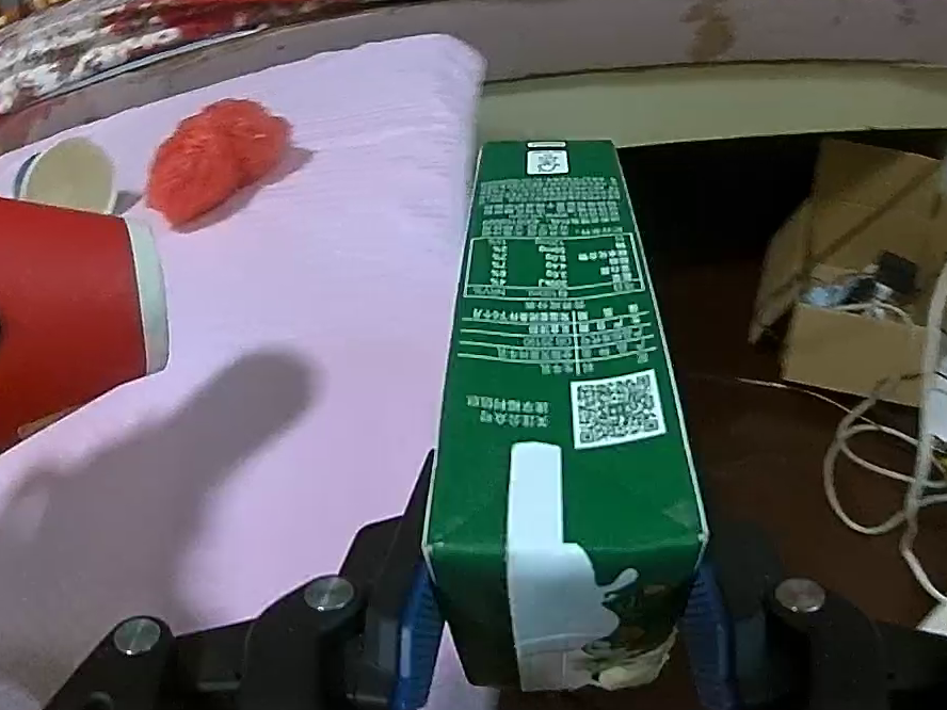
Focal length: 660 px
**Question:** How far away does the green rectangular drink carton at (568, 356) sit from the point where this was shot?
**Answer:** 109 millimeters.

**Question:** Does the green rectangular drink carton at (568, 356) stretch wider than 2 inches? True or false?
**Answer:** False.

